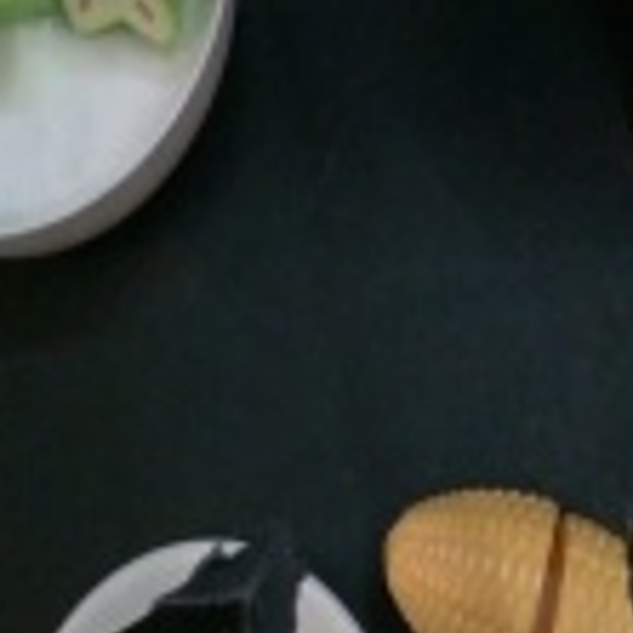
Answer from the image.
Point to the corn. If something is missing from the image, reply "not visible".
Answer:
(533, 618)
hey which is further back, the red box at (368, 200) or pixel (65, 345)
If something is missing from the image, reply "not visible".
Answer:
not visible
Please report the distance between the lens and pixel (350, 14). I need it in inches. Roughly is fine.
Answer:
11 inches
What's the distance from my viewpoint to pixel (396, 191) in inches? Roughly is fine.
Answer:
10 inches
